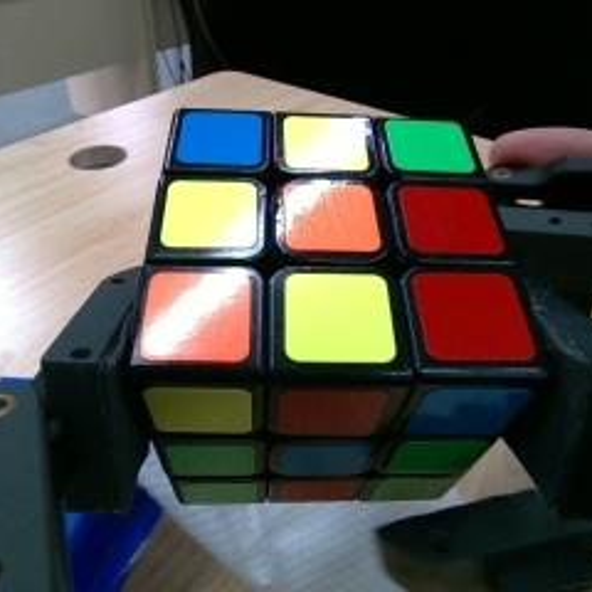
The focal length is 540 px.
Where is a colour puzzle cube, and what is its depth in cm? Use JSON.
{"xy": [336, 373], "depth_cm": 6.4}
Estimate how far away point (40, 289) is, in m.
0.32
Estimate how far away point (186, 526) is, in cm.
20.6
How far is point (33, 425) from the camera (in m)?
0.06
